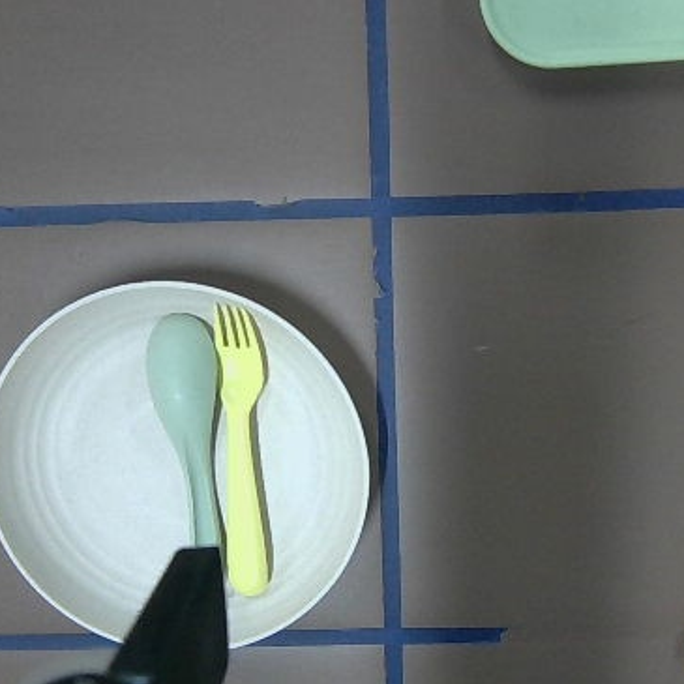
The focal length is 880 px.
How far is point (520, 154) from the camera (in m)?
0.434
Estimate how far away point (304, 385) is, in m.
0.456
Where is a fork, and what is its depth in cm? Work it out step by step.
Position in the image: (242, 362)
Edge pixels: (237, 309), (252, 595)
Apparent size = sqrt((252 - 237)^2 + (595 - 309)^2) = 286 px
True size: about 15.5 cm
Depth = focal length * true size / apparent size = 880 * 15.5 / 286 = 47.7 cm
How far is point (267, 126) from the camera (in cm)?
43.4
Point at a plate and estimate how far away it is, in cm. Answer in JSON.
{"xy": [83, 484], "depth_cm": 47.3}
